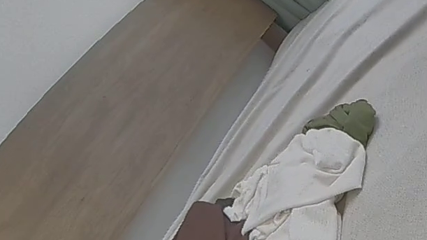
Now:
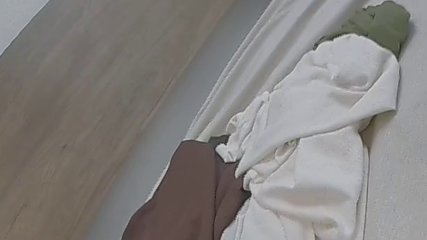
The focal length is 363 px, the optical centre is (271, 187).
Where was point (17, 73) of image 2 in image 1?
[42, 131]
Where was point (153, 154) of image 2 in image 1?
[161, 209]
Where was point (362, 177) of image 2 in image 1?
[336, 236]
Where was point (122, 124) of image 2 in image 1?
[134, 182]
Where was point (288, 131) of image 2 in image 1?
[284, 203]
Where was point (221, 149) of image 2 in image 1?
[228, 210]
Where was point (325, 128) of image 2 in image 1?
[310, 201]
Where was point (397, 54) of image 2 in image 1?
[365, 144]
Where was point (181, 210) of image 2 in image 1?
out of view
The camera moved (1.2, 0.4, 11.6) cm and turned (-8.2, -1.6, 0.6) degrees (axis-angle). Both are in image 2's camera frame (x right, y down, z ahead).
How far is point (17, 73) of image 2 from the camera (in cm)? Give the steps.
In image 1: (42, 131)
Lens distortion: too large to triangulate
Estimated depth ≈ 70.8 cm
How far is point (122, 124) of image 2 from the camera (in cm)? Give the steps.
In image 1: (134, 182)
Lens distortion: too large to triangulate
Estimated depth ≈ 81.6 cm
